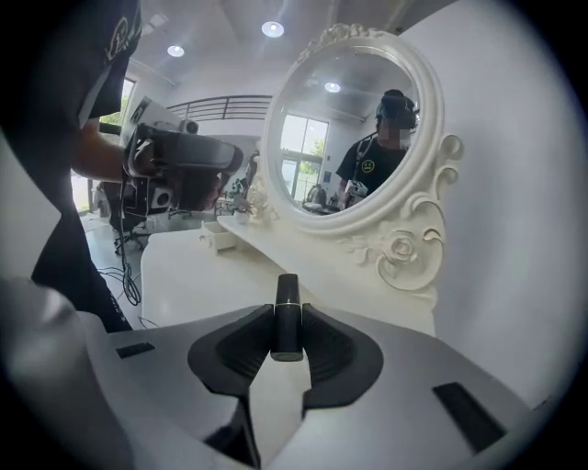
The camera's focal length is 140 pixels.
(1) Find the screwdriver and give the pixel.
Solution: This image doesn't seem to have a screwdriver in it.
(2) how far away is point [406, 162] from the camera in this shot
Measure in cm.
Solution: Close to 20.0 centimetres.
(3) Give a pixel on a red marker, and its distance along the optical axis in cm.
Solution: This photo doesn't show any red marker.
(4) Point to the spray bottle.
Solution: I don't see any spray bottle in this image.
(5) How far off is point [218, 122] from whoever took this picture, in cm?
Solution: Close to 288.2 centimetres.
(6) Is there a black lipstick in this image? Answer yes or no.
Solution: Yes.
